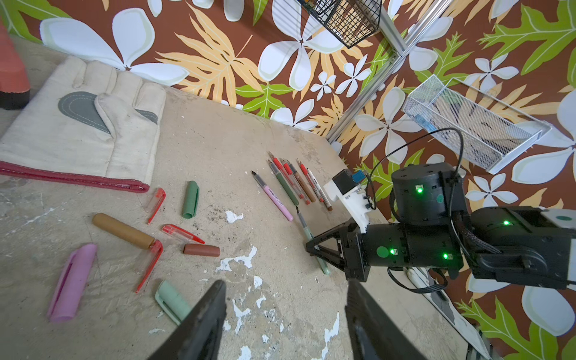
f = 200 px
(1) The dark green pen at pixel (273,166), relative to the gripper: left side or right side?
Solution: left
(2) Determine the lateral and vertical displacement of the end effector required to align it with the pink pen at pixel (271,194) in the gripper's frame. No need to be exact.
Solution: 30 millimeters left; 116 millimeters down
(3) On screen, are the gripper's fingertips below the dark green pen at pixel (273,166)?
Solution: yes
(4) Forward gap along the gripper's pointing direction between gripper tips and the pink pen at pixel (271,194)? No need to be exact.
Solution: around 276 millimeters
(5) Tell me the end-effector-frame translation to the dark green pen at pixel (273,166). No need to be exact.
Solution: 31 millimeters left; 101 millimeters down; 365 millimeters forward
